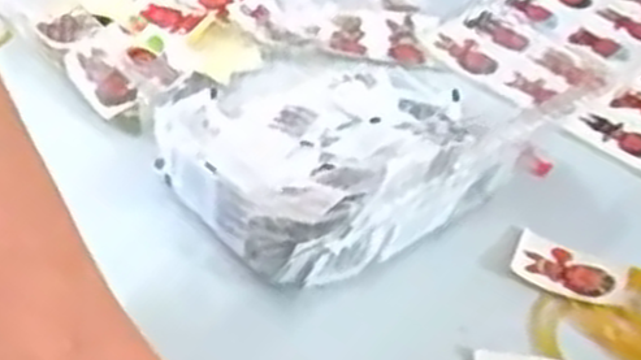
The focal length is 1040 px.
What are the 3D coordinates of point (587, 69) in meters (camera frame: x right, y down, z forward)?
(0.125, -0.053, 0.510)

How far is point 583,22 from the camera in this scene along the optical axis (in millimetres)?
546

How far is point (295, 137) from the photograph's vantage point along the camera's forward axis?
436 millimetres

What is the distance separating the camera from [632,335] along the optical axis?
0.39 metres

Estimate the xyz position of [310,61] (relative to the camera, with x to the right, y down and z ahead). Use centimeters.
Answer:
(-0.5, -5.5, 48.4)

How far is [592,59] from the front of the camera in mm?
519

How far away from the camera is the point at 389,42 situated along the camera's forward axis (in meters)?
0.51

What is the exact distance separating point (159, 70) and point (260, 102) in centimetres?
4.6

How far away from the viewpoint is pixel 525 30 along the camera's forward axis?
1.737 feet

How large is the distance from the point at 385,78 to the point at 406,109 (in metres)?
0.03

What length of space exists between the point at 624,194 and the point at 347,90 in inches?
4.87

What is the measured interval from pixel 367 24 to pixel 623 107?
0.12 meters

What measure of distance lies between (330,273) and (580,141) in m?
0.15

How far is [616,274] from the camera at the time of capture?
0.41 metres

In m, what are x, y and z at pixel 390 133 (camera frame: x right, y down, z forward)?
(0.028, -0.019, 0.434)

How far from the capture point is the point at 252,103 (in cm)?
45.2

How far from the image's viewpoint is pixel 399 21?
0.52 metres
